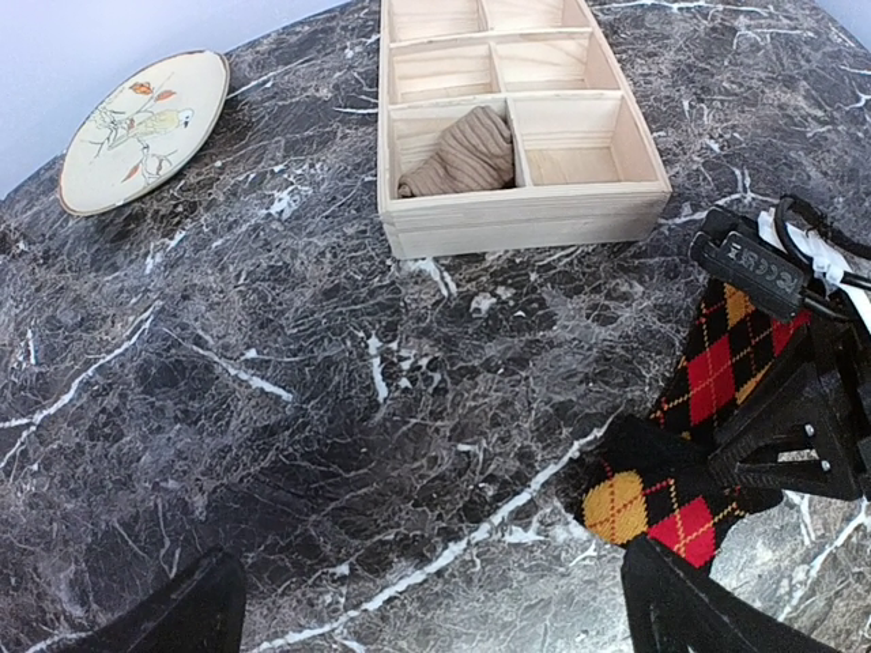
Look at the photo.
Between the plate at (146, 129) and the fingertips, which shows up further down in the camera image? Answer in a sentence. In the camera image, the fingertips appear further down.
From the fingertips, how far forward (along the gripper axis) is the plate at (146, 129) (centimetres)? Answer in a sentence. Only counting the approach direction, the plate is forward of the fingertip plane by 34.0 cm.
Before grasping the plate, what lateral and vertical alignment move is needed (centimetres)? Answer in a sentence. The planar move that aligns the end effector with the plate is 26.5 cm to the left and 11.2 cm up.
